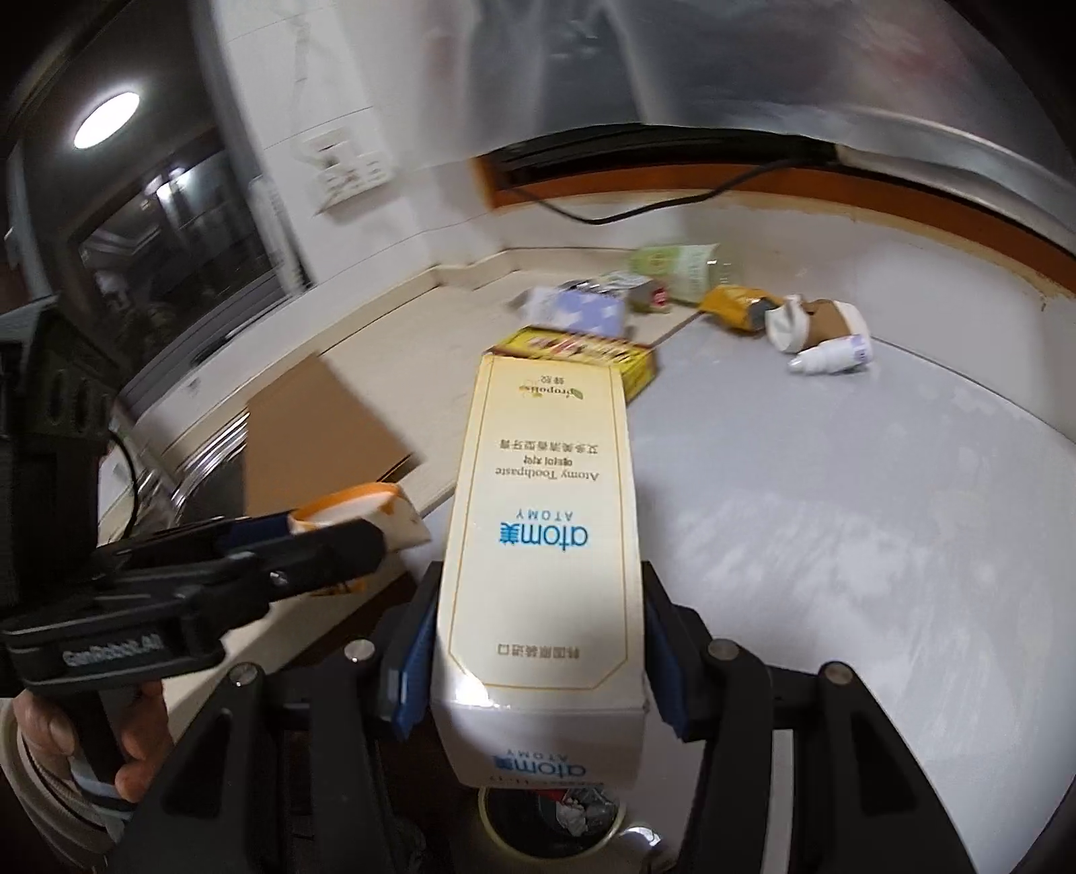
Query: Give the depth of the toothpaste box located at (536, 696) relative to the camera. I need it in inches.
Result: 3.1
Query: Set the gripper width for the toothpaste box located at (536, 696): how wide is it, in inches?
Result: 1.9
